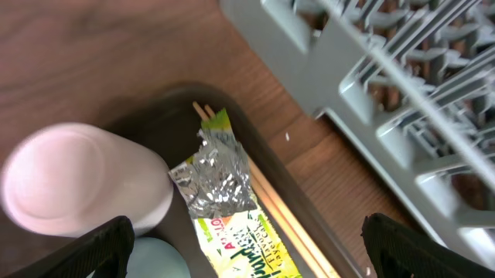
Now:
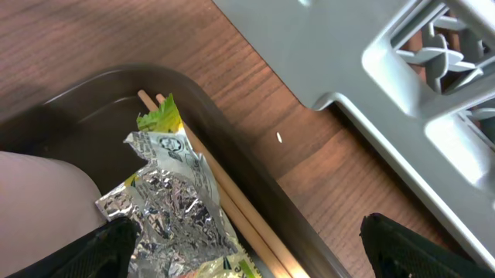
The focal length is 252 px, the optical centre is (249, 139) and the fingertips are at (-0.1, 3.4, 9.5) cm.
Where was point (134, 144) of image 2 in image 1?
[204, 135]
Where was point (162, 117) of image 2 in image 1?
[218, 122]
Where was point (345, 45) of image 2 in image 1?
[329, 79]
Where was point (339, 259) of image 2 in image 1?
[325, 221]
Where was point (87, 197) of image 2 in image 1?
[161, 169]
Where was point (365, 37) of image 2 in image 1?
[340, 75]
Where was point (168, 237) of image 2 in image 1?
[213, 197]
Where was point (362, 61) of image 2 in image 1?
[339, 89]
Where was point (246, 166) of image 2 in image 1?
[264, 155]
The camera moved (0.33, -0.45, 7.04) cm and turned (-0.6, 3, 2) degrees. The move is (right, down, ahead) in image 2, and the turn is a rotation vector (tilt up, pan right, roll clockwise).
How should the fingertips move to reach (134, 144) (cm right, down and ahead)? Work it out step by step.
In image 1: (204, 135)
Lens distortion: small
Corrected for the turn = (204, 135) rotated by (0.6, -3, -2) degrees = (190, 134)
Parallax in x = 190 - 134 = 56 px
Pixels from centre = 190 - 249 = -59 px
Depth = (focal length * move right - pixels from centre * move ahead) / parallax = (252 * 0.33 - (-59) * 7.04) / 56 = (83.16 - (-415.36)) / 56 = 498.52 / 56 = 8.9 cm
Right of the camera = (x - centre x) * depth / focal length = (134 - 249) * 8.9 / 252 = -4.1 cm
Down from the camera = (y - centre y) * depth / focal length = (144 - 139) * 8.9 / 252 = 0.2 cm
Offset = (right, down, depth) - fingertips = (-4.1, 0.2, 8.9) - (-0.1, 3.4, 9.5) = (-4.0, -3.2, -0.6) cm
Between the fingers? no
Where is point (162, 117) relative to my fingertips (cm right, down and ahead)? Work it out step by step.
In image 1: (218, 122)
Lens distortion: small
Corrected for the turn = (218, 122) rotated by (0.6, -3, -2) degrees = (204, 121)
Parallax in x = 204 - 162 = 42 px
Pixels from centre = 204 - 249 = -45 px
Depth = (focal length * move right - pixels from centre * move ahead) / parallax = (252 * 0.33 - (-45) * 7.04) / 42 = (83.16 - (-316.8)) / 42 = 399.96 / 42 = 9.5 cm
Right of the camera = (x - centre x) * depth / focal length = (162 - 249) * 9.5 / 252 = -3.3 cm
Down from the camera = (y - centre y) * depth / focal length = (117 - 139) * 9.5 / 252 = -0.8 cm
Offset = (right, down, depth) - fingertips = (-3.3, -0.8, 9.5) - (-0.1, 3.4, 9.5) = (-3.2, -4.2, 0.0) cm
Between the fingers? no
